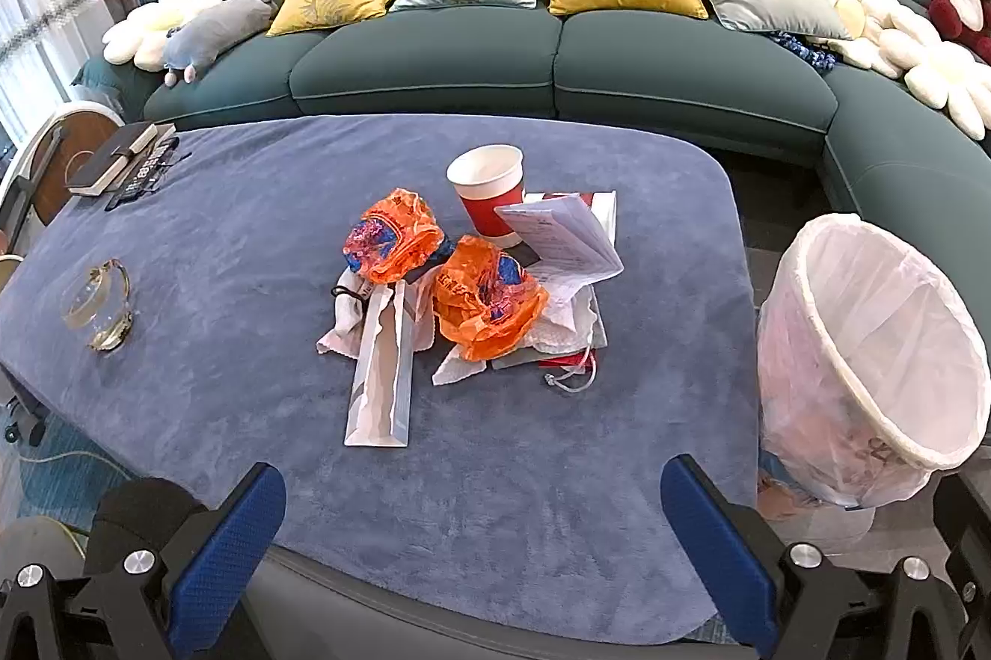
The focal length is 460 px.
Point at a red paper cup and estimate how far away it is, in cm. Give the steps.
Pixel: (486, 177)
Edges: (459, 196), (522, 196)
Span in pixels = 522 - 459 = 63 px
Physical span ≈ 5.8 cm
Depth = focal length × physical span / span in pixels = 460 × 5.8 / 63 = 42.3 cm
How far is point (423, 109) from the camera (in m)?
1.064
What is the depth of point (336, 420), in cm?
37.2
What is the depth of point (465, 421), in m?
0.359
